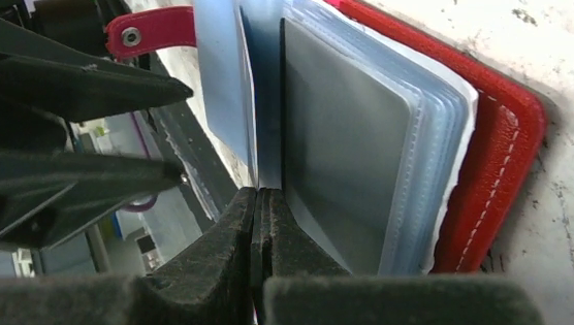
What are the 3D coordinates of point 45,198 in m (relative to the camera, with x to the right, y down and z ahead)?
(-0.091, 0.013, 0.167)

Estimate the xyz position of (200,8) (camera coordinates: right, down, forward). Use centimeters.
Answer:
(-3.4, -6.0, 17.2)

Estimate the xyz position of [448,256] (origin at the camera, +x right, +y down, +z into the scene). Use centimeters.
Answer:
(3.8, 2.2, 10.7)

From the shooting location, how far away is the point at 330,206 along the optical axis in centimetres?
13.8

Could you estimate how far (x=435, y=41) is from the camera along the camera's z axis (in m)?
0.094

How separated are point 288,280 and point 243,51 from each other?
0.126 meters

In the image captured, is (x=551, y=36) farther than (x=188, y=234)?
No

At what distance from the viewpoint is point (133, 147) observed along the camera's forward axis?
1.665 feet

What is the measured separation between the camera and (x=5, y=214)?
0.174m

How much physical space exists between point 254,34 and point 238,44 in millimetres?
12

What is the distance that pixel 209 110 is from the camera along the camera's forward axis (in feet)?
0.664

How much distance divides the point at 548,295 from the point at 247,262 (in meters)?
0.063

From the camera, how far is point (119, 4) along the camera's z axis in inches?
15.01

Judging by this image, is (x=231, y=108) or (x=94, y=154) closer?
(x=94, y=154)

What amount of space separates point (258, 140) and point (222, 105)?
3.4 centimetres

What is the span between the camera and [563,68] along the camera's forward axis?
0.245 ft

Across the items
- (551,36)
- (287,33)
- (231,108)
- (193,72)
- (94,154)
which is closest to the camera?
(551,36)

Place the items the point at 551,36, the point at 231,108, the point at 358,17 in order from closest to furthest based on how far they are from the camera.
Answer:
1. the point at 551,36
2. the point at 358,17
3. the point at 231,108

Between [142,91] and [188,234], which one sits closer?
[142,91]

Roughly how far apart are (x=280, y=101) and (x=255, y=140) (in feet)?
0.071

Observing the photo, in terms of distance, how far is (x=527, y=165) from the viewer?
8.3 centimetres

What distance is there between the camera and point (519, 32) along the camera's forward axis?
0.079 m

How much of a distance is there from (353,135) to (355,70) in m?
0.017
